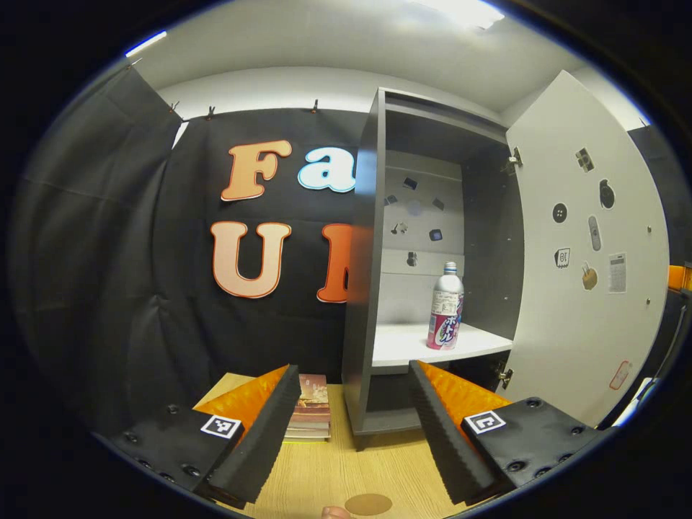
Q: Check whether the distance from the camera to the spot at pixel (432, 150) is below 10 inches.
A: no
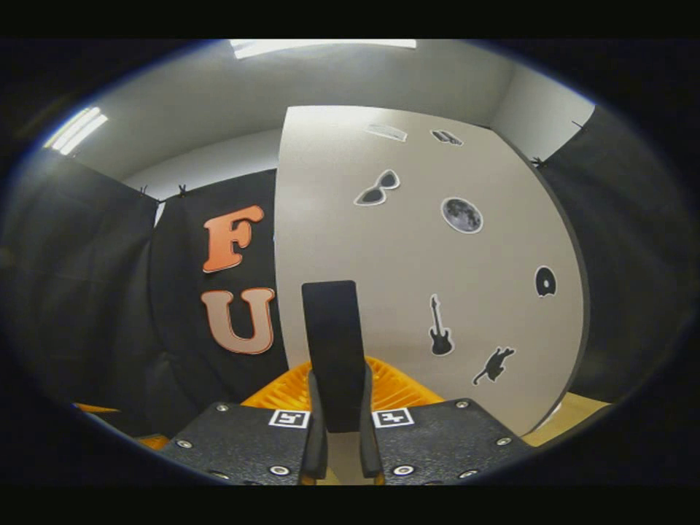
Q: Check whether the distance from the camera to the spot at pixel (199, 295) is below 15 inches.
A: no
